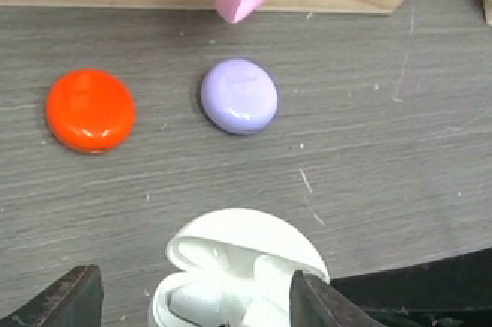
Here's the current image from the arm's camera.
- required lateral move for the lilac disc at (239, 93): right
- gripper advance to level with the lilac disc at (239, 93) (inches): 8.0
